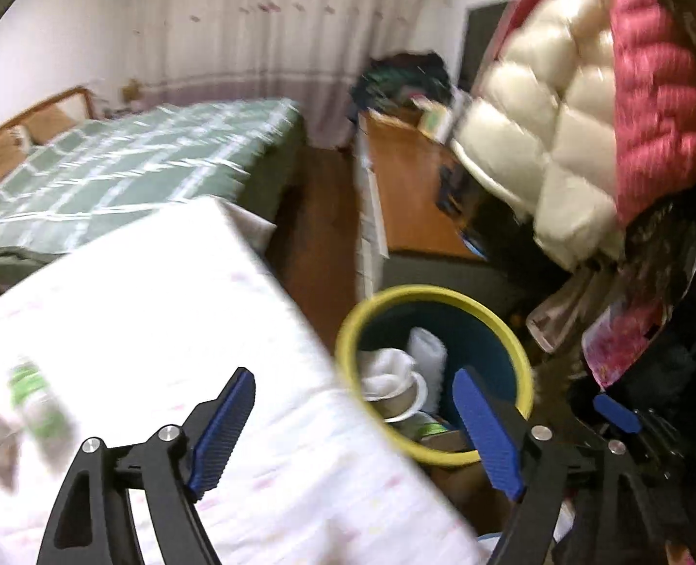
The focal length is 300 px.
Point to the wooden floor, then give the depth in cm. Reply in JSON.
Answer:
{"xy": [319, 248], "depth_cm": 162.3}

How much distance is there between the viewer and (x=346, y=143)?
272.0cm

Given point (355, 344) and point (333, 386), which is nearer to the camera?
point (333, 386)

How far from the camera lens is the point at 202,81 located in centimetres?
216.5

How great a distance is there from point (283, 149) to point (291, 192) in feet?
2.06

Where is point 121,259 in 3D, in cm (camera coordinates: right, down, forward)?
(-26.6, -3.0, 27.5)

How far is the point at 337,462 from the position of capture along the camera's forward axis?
0.584 feet

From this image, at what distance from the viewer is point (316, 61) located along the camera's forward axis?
2.17 m

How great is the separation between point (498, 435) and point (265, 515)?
0.527 feet

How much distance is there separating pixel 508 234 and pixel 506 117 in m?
0.22

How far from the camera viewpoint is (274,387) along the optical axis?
21.5cm

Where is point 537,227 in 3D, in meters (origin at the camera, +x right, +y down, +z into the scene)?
(0.273, -0.083, 0.366)

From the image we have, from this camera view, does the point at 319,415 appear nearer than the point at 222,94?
Yes

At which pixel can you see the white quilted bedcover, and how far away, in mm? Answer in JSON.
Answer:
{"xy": [160, 316], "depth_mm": 245}

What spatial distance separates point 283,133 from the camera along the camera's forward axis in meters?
1.38

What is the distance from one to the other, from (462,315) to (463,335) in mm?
31

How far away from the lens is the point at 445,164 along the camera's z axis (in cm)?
116.0

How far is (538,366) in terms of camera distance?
45.1 centimetres

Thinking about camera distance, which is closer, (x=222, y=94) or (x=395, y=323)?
(x=395, y=323)
